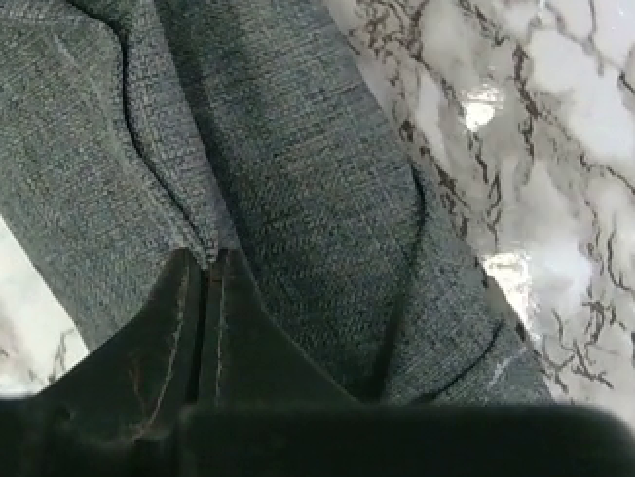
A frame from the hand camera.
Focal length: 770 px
[INFO] nearer the camera, the point at (98, 172) or the point at (16, 318): The point at (98, 172).
[INFO] the point at (150, 368) range from camera: 8.8 centimeters.
[INFO] Distance (the point at (532, 242), the point at (546, 324)): 2.0 centimeters.
[INFO] viewer distance to the point at (532, 242): 17.8 centimeters.
[INFO] the point at (98, 172)–the point at (400, 78) distance: 7.1 centimeters.
[INFO] camera range to the point at (546, 324): 18.4 centimeters.
